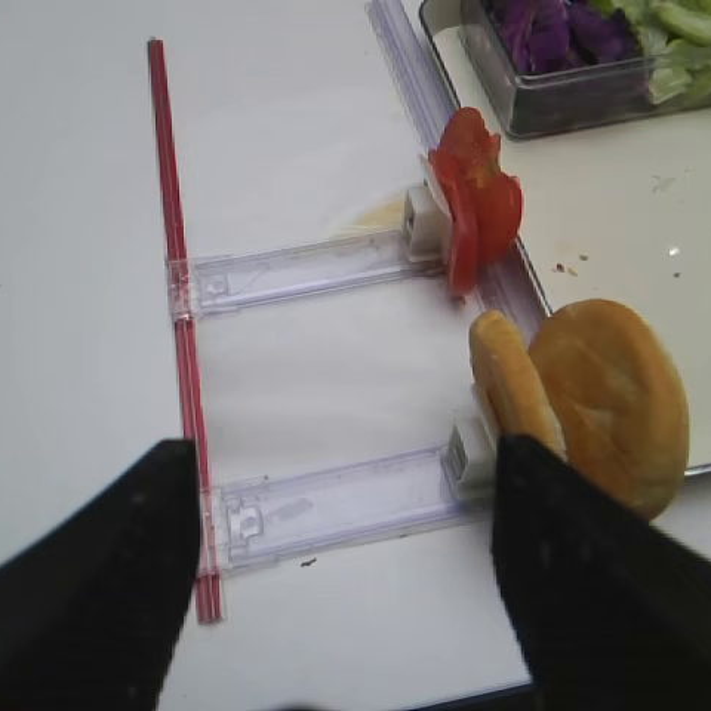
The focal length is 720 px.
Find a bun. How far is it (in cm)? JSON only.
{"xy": [612, 381], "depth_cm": 27.7}
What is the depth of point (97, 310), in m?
0.398
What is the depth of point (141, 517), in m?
0.089
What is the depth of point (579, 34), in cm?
47.2
